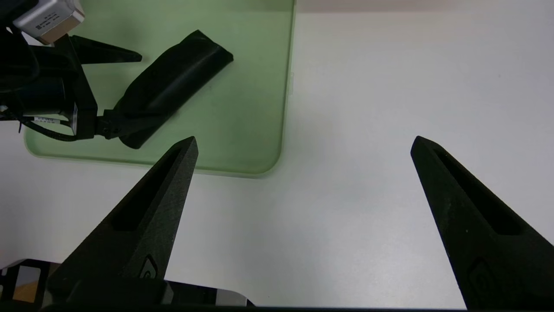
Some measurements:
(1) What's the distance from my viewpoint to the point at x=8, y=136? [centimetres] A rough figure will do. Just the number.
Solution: 42
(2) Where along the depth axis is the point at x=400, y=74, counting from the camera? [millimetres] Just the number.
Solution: 351
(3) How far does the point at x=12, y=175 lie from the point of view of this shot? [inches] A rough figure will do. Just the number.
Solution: 16
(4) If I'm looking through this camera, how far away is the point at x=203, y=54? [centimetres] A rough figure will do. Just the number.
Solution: 35
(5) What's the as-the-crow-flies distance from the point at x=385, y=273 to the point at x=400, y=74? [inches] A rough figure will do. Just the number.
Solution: 9
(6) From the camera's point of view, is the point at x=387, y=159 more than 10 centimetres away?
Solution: Yes
